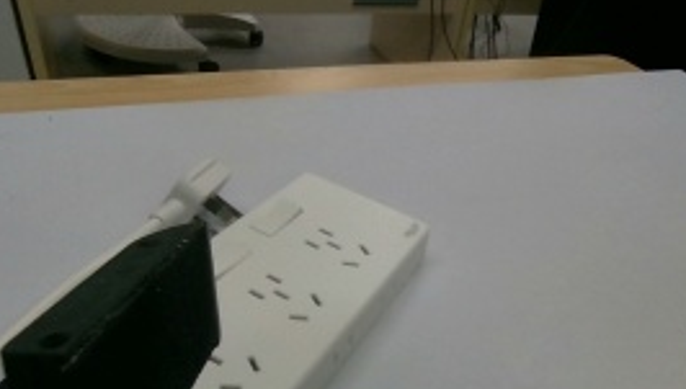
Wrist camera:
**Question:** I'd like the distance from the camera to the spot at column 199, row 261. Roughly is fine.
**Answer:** 9 cm

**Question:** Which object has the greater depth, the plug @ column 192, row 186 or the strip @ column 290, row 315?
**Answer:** The plug

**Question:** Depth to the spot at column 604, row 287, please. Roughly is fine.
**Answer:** 32 cm

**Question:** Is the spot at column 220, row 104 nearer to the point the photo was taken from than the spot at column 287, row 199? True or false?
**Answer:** False

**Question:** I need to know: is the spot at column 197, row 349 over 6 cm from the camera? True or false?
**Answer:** True

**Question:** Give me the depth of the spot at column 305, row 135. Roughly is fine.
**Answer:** 43 cm

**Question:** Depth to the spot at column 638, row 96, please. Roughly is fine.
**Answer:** 58 cm

